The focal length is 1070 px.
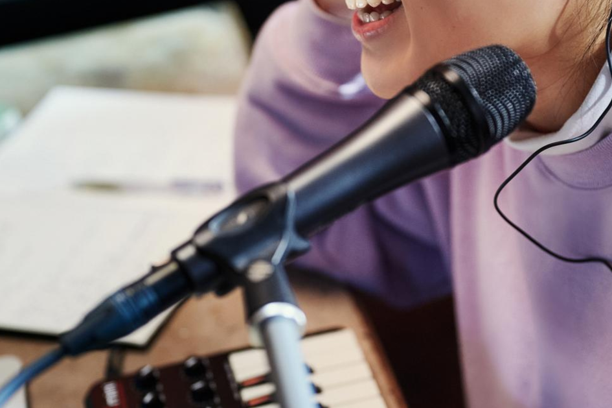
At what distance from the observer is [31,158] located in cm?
128

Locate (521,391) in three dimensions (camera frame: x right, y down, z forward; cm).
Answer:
(20, 18, 100)

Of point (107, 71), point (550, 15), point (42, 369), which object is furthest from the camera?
point (107, 71)

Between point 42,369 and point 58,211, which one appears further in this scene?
point 58,211

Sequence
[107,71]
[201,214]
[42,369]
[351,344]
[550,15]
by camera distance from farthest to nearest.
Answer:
[107,71] → [201,214] → [351,344] → [550,15] → [42,369]

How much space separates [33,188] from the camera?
124 centimetres

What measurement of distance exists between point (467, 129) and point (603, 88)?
0.93 ft

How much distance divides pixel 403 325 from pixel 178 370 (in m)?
0.62

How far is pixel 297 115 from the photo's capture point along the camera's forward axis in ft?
3.55

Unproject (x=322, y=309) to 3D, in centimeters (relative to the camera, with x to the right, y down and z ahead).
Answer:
(2, 10, 101)

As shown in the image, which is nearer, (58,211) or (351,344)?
(351,344)

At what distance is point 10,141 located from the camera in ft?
4.33

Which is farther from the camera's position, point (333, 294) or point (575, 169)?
point (333, 294)

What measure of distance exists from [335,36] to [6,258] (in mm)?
403

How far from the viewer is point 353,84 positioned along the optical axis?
106cm

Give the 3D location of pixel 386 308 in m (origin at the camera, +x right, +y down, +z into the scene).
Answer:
(0.11, 0.15, 1.50)

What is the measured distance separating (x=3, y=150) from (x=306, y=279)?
0.46 meters

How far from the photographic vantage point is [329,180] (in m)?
0.54

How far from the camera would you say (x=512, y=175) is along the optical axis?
0.80 metres

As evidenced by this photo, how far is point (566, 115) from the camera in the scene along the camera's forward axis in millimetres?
870

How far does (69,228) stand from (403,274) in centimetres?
36

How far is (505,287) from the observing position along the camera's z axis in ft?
3.27

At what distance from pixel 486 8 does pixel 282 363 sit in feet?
1.31
